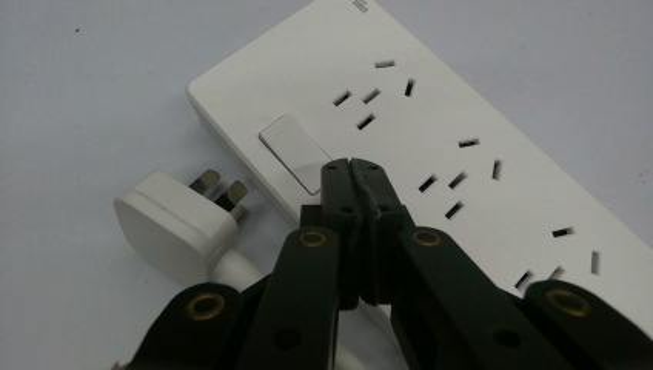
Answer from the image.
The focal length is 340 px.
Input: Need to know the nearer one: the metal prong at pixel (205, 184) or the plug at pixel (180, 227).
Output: The plug.
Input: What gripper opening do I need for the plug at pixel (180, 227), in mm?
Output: 33 mm.
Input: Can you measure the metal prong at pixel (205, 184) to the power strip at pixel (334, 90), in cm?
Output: 6.0 cm.
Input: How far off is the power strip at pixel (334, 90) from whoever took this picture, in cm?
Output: 12.6 cm.
